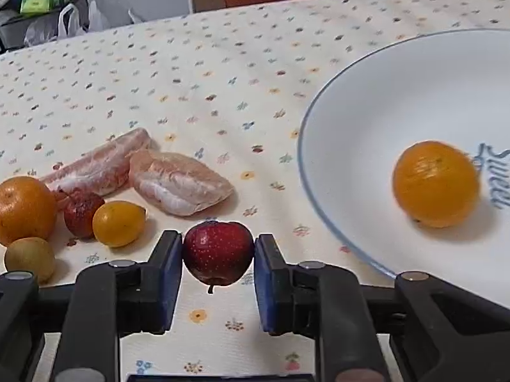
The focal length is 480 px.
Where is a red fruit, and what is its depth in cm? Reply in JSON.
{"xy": [216, 248], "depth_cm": 12.5}
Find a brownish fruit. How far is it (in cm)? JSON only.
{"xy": [21, 205], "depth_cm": 24.1}
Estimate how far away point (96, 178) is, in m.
0.278
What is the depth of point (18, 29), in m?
2.024
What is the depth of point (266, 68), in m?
0.364
